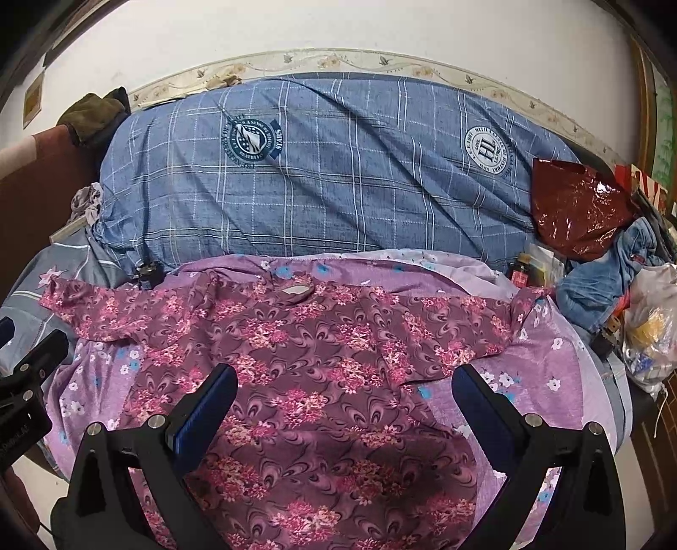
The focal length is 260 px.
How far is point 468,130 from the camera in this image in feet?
1.594

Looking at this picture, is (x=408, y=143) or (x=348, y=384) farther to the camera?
(x=408, y=143)

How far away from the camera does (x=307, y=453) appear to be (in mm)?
237

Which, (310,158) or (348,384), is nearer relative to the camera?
(348,384)

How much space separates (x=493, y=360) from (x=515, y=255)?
37.0 centimetres

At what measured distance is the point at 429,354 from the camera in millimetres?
350

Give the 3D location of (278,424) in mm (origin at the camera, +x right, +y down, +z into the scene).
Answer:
(-73, 154, 262)

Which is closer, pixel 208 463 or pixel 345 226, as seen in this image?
pixel 208 463

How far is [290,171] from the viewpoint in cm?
49.8

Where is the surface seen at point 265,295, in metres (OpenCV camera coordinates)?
(-0.136, 0.012, 0.452)

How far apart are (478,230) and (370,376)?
1.422ft

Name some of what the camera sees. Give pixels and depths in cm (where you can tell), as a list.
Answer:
- shiny red bag [580,211]
- lilac flowered sheet [546,368]: 31.3 cm
- clear plastic bag [652,321]
- maroon floral shirt [321,363]: 33.9 cm
- small dark bottle [521,270]: 53.4 cm

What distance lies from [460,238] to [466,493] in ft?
1.653

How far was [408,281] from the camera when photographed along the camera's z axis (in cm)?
48.3

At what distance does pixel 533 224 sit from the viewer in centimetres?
53.6

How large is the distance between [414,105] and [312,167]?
28.3 cm

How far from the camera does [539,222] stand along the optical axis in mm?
513

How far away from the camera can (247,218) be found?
0.519 meters
